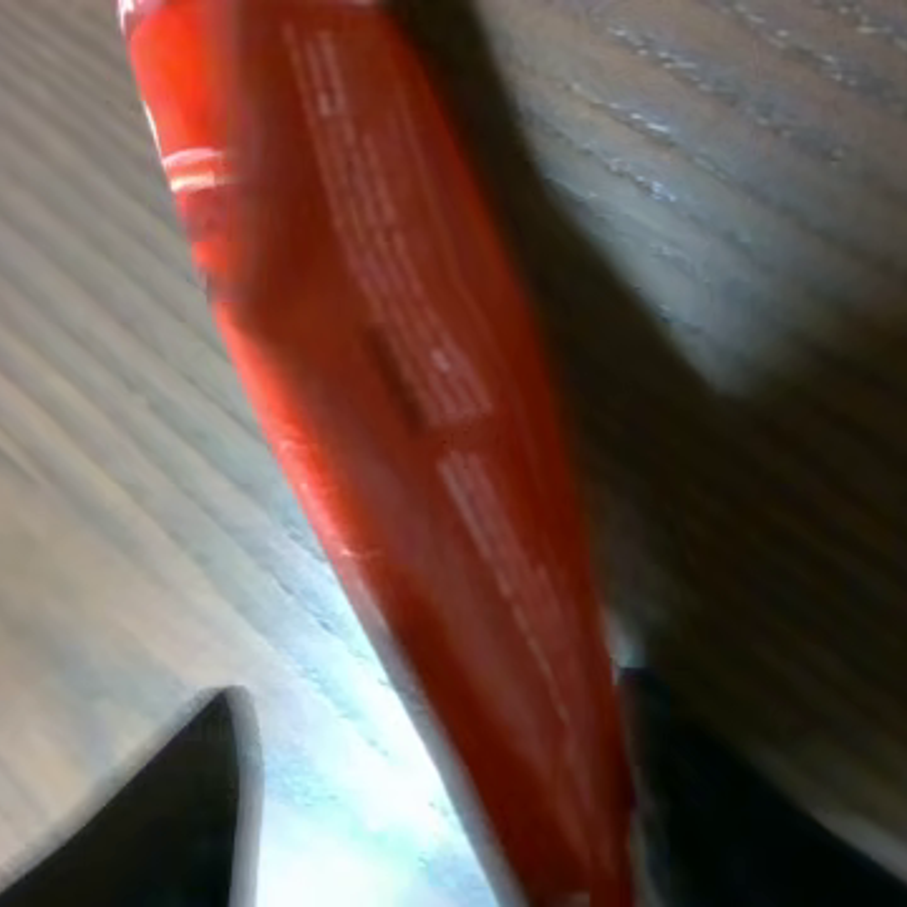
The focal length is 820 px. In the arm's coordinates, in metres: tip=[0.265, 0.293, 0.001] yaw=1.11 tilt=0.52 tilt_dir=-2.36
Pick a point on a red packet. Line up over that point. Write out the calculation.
Red packet: at (374, 323)
Going straight down, the gripper lands at: (471, 691)
Gap right in the image ≈ 0.000 m
Gap up in the image ≈ 0.050 m
Image right, in the arm's axes = (cos(yaw), sin(yaw)) = (cos(1.11), sin(1.11)) = (0.445, 0.896)
Image up, in the arm's axes = (-sin(yaw), cos(yaw)) = (-0.896, 0.445)
Move = gap right × image right + gap up × image up = 0.000 × (0.445, 0.896) + 0.050 × (-0.896, 0.445) = (-0.045, 0.022) m
New position = tip + move = (0.265, 0.293) + (-0.045, 0.022) = (0.220, 0.315) m
Distance to move = √((-0.045)² + 0.022²) = 0.050 m
Lined up to begin with (within 0.02 m)? 0.050 ≥ 0.02, so no
